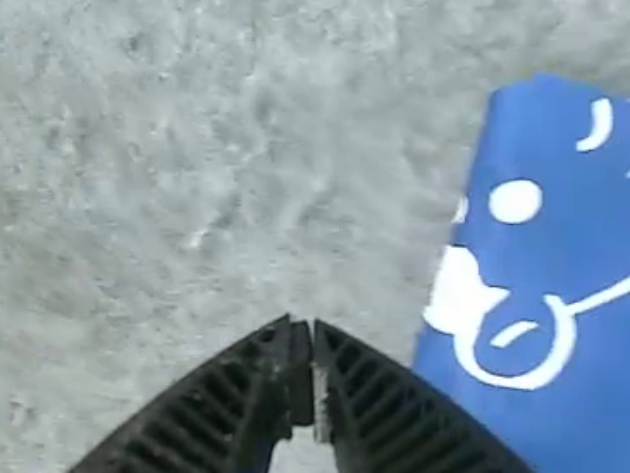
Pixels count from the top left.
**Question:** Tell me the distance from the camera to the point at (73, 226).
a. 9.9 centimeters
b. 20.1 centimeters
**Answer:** b. 20.1 centimeters

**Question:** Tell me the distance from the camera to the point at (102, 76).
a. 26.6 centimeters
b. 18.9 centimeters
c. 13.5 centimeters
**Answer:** b. 18.9 centimeters

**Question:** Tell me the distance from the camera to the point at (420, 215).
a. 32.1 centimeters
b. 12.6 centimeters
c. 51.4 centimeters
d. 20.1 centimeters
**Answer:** d. 20.1 centimeters

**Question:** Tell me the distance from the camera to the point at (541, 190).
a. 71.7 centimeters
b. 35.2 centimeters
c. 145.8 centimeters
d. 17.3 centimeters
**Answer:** d. 17.3 centimeters

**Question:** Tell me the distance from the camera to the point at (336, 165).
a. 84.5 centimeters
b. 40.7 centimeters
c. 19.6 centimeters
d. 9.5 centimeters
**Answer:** c. 19.6 centimeters

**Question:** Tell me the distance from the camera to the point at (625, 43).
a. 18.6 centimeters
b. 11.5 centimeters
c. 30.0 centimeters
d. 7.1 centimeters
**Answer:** a. 18.6 centimeters

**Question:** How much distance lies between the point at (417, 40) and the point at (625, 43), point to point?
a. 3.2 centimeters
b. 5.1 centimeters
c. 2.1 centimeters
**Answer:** b. 5.1 centimeters

